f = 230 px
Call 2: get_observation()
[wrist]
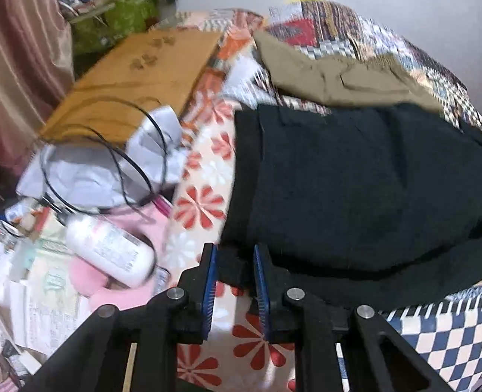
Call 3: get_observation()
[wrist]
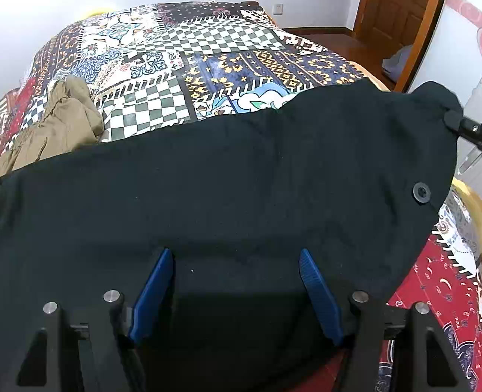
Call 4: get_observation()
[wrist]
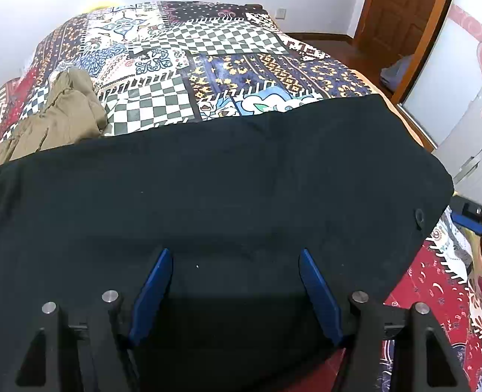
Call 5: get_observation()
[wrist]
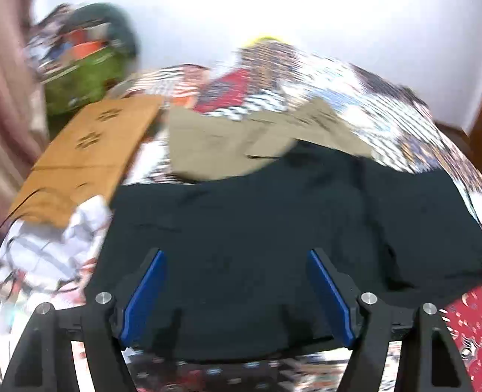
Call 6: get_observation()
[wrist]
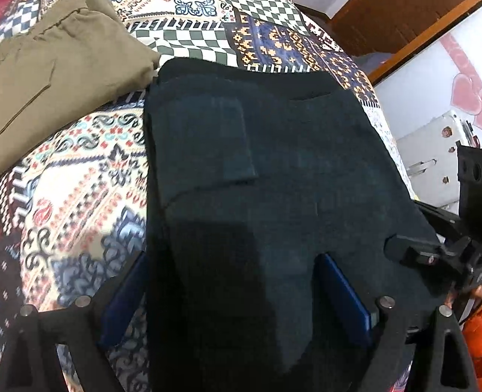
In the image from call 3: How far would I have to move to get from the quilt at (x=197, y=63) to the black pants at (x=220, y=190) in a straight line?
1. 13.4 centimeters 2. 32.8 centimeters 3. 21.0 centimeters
3. 21.0 centimeters
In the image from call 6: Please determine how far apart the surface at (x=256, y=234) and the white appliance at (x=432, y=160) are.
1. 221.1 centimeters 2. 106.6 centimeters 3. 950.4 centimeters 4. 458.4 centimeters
2. 106.6 centimeters
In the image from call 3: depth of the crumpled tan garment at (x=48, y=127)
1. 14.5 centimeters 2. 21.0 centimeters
2. 21.0 centimeters
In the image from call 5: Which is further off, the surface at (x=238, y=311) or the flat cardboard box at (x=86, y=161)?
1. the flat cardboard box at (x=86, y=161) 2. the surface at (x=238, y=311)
1. the flat cardboard box at (x=86, y=161)
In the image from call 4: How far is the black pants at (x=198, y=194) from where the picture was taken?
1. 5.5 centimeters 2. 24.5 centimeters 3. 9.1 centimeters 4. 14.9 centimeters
4. 14.9 centimeters
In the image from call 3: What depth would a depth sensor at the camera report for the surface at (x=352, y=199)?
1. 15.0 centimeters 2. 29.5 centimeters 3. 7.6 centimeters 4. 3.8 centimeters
1. 15.0 centimeters
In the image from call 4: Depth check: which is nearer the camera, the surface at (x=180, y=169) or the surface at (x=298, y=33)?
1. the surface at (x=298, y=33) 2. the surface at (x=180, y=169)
2. the surface at (x=180, y=169)
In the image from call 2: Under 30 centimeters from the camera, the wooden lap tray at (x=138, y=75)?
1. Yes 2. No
2. No
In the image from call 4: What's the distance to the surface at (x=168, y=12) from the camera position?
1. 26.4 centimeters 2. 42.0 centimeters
2. 42.0 centimeters
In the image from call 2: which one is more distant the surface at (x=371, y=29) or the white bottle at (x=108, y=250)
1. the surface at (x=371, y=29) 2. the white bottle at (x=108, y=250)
1. the surface at (x=371, y=29)
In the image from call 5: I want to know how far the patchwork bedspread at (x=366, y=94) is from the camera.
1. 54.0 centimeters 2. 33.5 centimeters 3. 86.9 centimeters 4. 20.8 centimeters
1. 54.0 centimeters
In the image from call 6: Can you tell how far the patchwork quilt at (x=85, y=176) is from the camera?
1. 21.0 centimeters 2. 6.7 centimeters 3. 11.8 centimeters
3. 11.8 centimeters
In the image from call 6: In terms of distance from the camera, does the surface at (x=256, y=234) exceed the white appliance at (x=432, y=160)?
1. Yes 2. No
2. No
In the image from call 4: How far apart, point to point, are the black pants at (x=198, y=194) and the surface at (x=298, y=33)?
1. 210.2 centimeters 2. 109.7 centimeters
1. 210.2 centimeters
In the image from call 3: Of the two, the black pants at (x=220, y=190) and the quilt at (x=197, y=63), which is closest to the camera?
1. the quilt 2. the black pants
2. the black pants
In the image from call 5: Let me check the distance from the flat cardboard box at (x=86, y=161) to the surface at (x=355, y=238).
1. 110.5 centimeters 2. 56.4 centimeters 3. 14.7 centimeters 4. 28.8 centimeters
2. 56.4 centimeters
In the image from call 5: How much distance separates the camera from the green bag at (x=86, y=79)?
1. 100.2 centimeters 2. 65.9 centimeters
1. 100.2 centimeters
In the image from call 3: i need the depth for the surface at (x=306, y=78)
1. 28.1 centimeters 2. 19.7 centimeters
1. 28.1 centimeters
